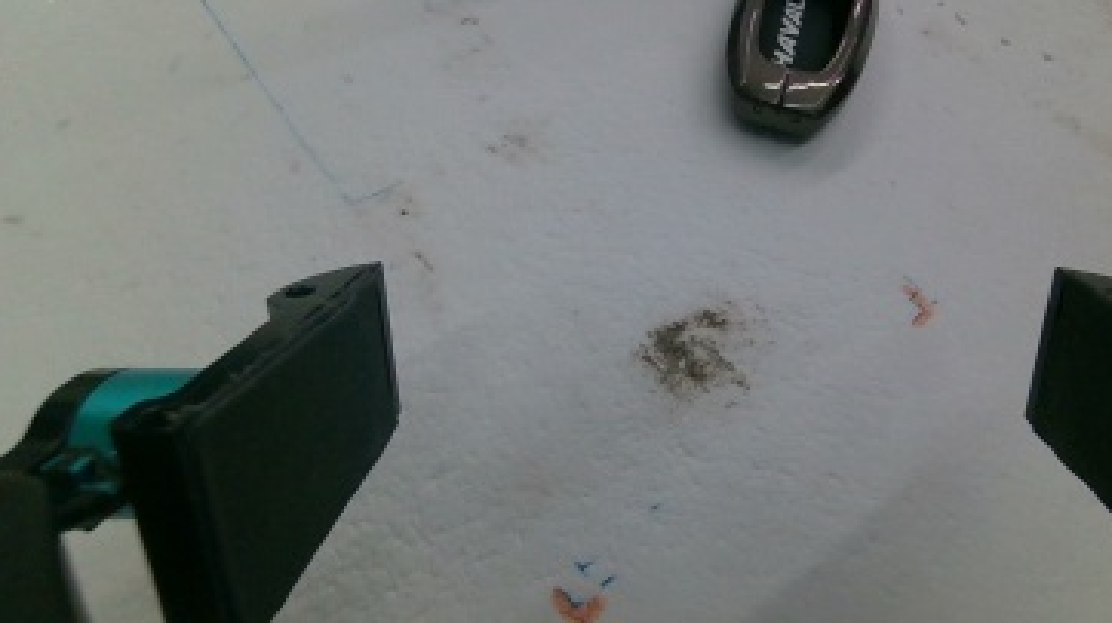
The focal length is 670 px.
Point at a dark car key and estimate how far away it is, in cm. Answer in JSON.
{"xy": [806, 7], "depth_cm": 20.4}
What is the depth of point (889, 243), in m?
0.168
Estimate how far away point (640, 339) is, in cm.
14.7
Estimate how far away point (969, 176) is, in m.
0.185
